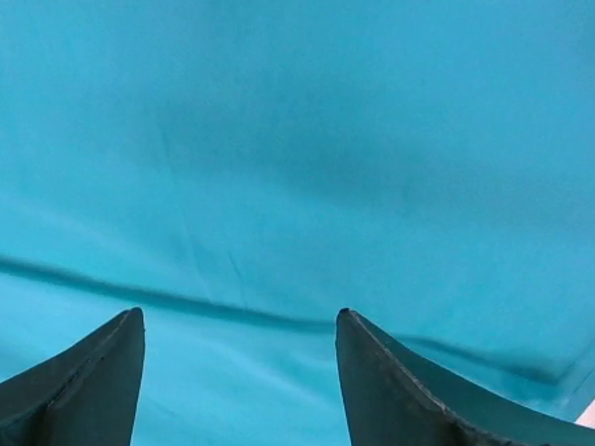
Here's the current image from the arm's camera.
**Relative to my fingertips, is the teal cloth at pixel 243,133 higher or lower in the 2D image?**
The teal cloth at pixel 243,133 is higher in the 2D image.

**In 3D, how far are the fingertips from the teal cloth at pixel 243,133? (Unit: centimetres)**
8.0 centimetres in a straight line.

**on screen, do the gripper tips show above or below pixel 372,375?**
The gripper tips appear above pixel 372,375 in the picture.

